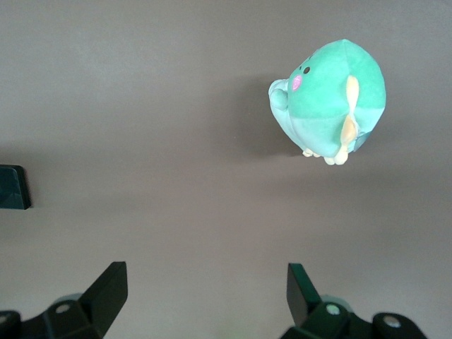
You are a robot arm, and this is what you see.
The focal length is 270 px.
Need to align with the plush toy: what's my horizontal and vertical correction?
11.5 centimetres to the right / 11.0 centimetres up
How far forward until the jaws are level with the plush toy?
Approximately 12.7 centimetres
